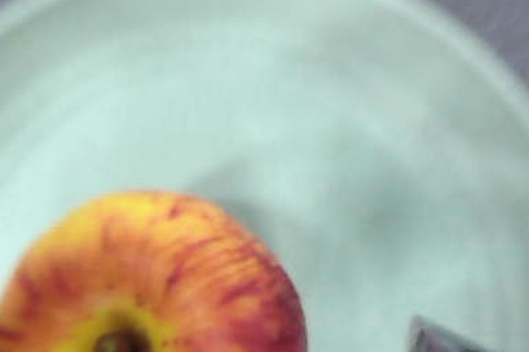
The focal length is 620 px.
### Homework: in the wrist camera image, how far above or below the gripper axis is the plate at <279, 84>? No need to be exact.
up: 4 cm

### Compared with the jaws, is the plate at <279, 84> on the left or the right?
right

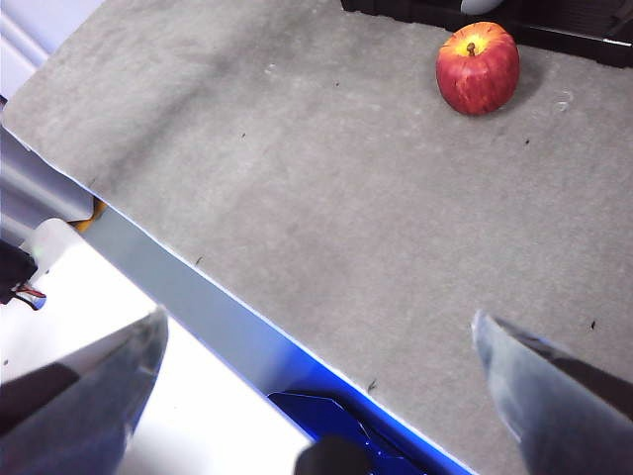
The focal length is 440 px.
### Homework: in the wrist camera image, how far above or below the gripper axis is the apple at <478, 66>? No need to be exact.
up: 7 cm

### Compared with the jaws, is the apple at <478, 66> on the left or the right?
right

